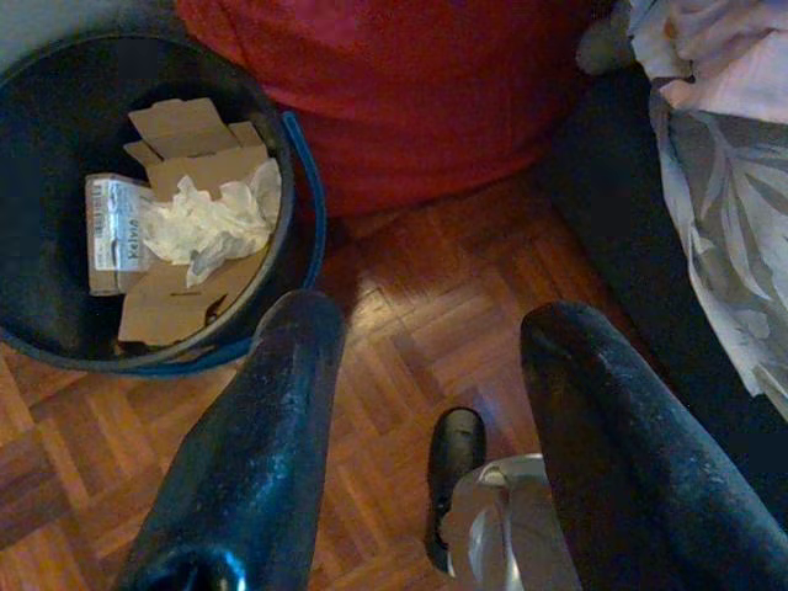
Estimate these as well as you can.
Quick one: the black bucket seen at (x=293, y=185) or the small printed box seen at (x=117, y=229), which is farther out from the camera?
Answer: the small printed box
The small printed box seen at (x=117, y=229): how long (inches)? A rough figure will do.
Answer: 5 in
